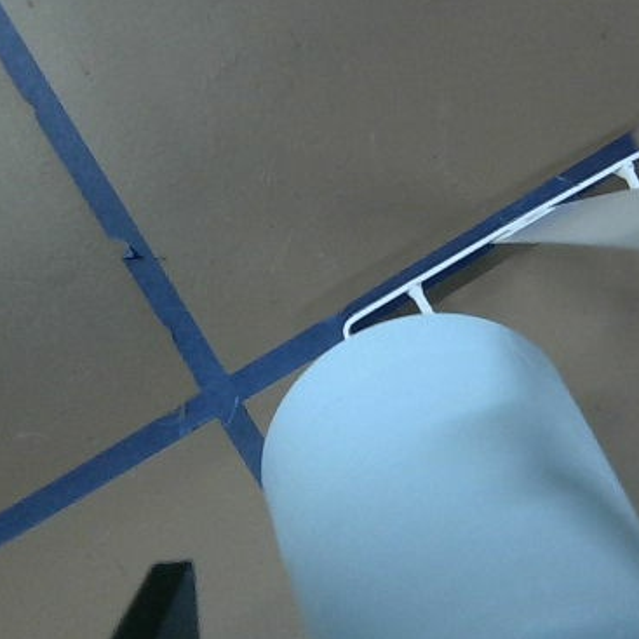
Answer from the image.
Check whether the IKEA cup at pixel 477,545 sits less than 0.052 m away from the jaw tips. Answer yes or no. yes
